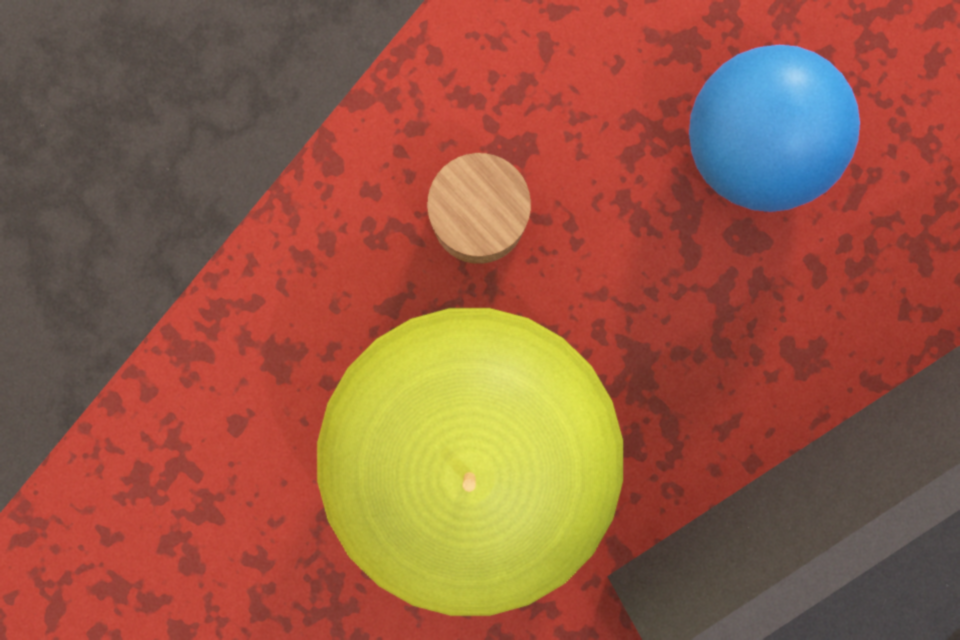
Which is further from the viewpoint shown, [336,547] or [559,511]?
[336,547]

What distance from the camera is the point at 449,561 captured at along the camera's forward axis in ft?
0.702

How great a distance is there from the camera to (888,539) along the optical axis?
205 mm

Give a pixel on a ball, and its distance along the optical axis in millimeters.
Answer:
(774, 128), 240 millimeters

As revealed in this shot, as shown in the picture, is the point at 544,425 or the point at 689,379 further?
the point at 689,379

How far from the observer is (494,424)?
21.2 centimetres

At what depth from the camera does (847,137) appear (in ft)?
0.802

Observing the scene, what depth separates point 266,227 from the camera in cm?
28.0

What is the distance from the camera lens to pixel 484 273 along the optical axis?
0.920 ft

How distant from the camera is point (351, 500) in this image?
220mm

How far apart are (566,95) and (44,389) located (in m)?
0.846

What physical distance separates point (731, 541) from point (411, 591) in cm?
8.0

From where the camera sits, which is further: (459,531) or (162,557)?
(162,557)

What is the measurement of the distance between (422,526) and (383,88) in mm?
131

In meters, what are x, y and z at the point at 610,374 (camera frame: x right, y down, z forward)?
(0.037, 0.015, 0.280)

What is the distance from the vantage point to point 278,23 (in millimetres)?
990

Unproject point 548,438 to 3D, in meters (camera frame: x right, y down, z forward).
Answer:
(0.015, 0.026, 0.214)
